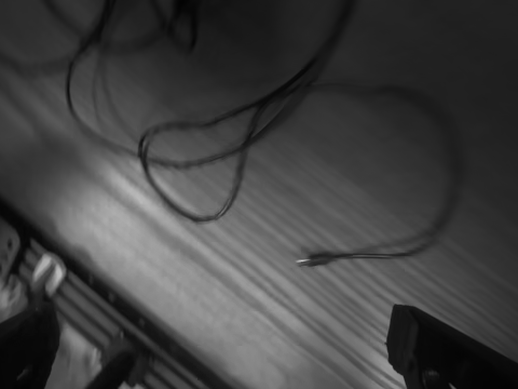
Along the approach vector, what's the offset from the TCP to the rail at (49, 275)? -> Roughly 21 centimetres.
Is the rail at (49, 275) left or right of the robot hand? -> Left.
